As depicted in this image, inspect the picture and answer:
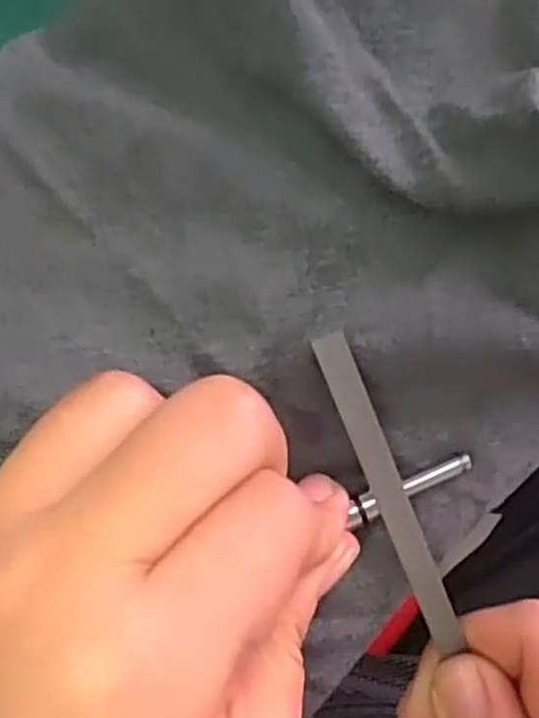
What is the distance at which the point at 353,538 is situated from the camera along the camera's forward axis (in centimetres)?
16.4

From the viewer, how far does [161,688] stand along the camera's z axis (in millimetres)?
108

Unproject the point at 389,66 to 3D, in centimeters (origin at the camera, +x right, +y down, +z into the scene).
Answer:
(2.6, -6.2, 18.0)

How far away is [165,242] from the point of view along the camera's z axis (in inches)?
6.87

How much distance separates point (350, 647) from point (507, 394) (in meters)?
0.068

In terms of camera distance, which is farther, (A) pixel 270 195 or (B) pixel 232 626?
(A) pixel 270 195

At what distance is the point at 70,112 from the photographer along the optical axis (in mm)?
171

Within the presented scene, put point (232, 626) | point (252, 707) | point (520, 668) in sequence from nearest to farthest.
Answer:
point (232, 626) < point (252, 707) < point (520, 668)

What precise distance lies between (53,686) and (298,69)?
12.5cm

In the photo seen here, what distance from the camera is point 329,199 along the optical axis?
17.6 centimetres

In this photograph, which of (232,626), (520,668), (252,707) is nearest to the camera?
(232,626)

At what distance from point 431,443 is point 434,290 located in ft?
0.109

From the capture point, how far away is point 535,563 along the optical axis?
0.423 metres

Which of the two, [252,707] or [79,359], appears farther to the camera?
[79,359]

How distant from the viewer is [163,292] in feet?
0.572

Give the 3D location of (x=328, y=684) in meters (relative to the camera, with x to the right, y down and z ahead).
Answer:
(0.013, 0.075, 0.171)

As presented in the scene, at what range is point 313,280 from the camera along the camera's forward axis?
0.579ft

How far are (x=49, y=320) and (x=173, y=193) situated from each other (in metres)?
0.037

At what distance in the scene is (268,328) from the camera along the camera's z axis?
0.573 feet

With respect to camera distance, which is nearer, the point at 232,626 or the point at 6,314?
the point at 232,626

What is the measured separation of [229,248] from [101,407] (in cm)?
5.3

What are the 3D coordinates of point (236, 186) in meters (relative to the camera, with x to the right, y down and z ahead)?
(-0.007, -0.035, 0.174)
